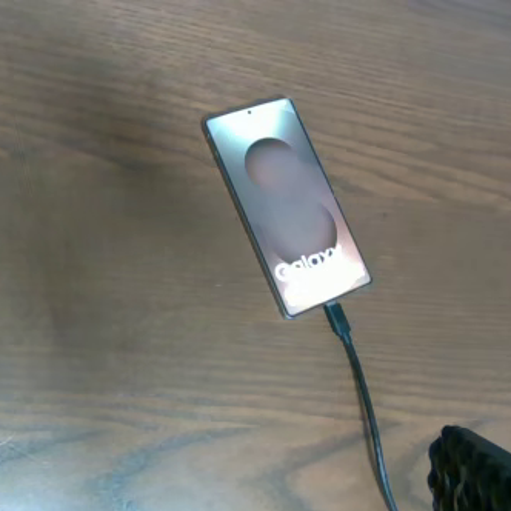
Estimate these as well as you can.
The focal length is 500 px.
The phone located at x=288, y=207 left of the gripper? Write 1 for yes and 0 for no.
0
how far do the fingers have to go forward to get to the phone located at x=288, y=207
0.290 m or so.
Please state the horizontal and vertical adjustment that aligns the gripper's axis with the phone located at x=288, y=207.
Move the gripper 0.055 m to the right and 0.046 m down.
